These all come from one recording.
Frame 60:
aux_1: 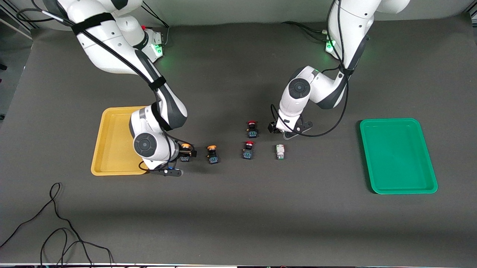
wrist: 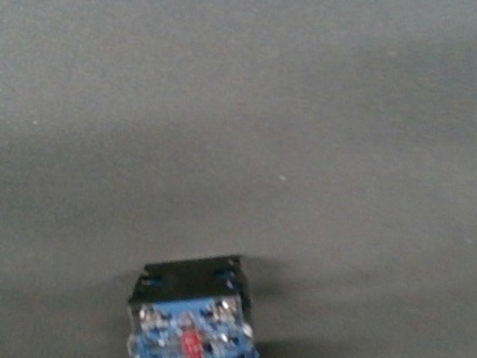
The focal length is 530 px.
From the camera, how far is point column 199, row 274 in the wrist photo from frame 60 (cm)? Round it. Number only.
17
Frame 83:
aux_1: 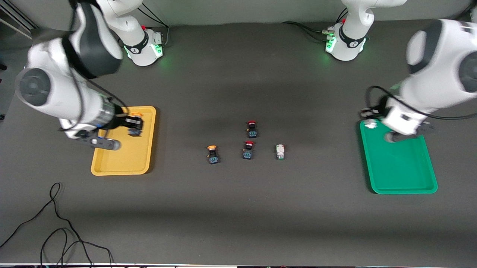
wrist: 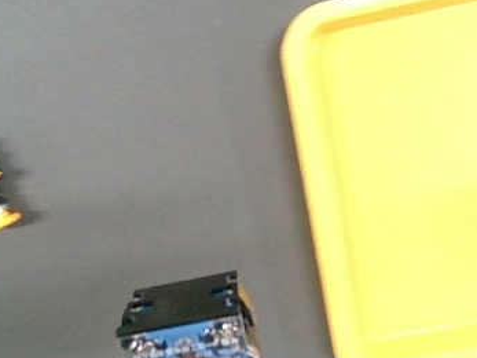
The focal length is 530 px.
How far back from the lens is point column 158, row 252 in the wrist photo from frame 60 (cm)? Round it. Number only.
18
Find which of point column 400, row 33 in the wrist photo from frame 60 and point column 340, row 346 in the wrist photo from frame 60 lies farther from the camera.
point column 340, row 346 in the wrist photo from frame 60
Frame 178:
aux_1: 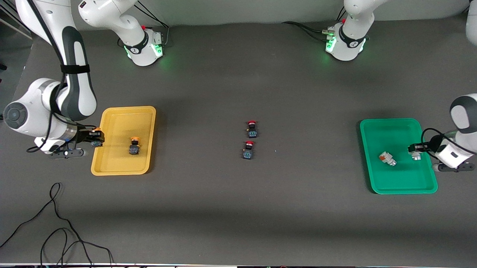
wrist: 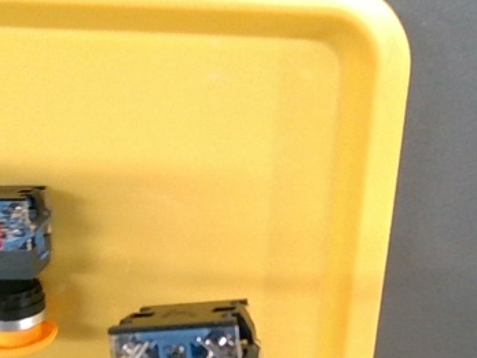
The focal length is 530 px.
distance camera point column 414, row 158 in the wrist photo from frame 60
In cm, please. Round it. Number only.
17
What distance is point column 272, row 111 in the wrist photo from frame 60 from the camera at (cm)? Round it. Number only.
16
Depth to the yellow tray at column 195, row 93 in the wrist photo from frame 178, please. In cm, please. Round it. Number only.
26
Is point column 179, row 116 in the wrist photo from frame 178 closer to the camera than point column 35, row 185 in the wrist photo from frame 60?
nope
